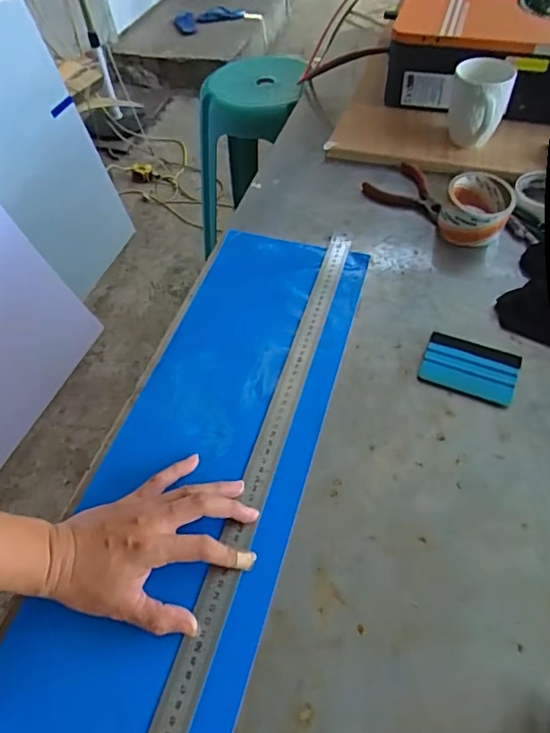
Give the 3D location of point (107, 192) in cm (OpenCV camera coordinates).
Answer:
(-57.6, -59.7, 175.8)

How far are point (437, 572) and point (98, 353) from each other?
1.346 metres

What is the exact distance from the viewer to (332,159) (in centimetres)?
81.0

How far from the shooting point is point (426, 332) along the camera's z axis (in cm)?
58.7

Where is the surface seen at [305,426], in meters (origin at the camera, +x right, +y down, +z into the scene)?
(0.031, 0.061, 0.520)

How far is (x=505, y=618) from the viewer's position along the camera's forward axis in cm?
40.9

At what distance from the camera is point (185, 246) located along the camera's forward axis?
184.5 cm

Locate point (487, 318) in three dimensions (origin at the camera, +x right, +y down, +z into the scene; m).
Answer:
(0.247, -0.056, 0.595)

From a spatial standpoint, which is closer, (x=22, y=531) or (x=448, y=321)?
(x=22, y=531)

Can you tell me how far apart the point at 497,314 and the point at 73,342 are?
4.308 feet

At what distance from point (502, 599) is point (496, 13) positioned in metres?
0.896

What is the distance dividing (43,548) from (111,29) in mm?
2697

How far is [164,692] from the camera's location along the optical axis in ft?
1.280

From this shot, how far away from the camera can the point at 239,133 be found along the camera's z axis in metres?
1.084

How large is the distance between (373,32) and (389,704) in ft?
4.194

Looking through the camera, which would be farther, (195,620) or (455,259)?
(455,259)

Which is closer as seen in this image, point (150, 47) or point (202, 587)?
point (202, 587)

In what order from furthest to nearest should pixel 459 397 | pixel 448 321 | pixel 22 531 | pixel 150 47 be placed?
pixel 150 47 > pixel 448 321 > pixel 459 397 > pixel 22 531

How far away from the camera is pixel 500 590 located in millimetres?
422

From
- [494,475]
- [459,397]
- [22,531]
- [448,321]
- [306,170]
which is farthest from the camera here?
[306,170]

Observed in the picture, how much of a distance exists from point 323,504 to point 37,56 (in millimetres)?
1495

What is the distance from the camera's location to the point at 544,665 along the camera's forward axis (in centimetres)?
38.9

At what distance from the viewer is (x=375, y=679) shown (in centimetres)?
38.8
